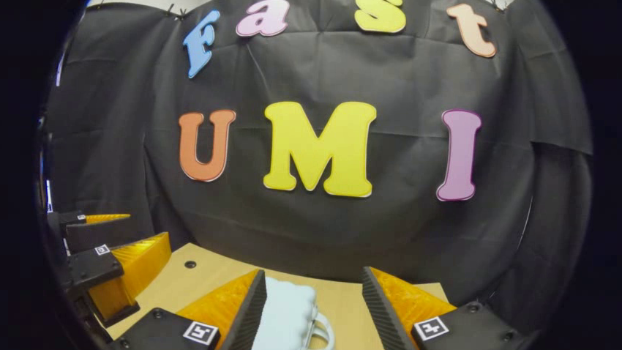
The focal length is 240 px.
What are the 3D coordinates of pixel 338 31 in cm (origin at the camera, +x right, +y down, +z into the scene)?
(9.0, -55.7, 64.3)

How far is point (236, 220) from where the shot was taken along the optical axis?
85.2 cm

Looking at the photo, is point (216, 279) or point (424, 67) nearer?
point (424, 67)

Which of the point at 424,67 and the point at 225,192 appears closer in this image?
the point at 424,67

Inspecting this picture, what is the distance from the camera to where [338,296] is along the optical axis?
0.675 m

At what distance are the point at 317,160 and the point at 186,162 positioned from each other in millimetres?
599

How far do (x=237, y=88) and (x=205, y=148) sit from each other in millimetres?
297

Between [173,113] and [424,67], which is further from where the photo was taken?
[173,113]

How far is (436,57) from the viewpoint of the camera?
1.897ft

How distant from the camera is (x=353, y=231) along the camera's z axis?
2.338 ft

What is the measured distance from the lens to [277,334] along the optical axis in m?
0.404

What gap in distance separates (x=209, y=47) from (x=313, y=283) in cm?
118.8

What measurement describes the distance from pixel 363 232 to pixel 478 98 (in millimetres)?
631

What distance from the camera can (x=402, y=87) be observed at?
2.047 ft

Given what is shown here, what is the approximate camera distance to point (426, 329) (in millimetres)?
62

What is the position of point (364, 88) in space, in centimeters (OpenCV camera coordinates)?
(16.3, -30.2, 65.5)

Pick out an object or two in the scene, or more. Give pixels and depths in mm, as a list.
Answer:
- small pale-blue scalloped plastic suitcase (282, 331): 413 mm

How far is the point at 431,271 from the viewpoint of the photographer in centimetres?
68.3
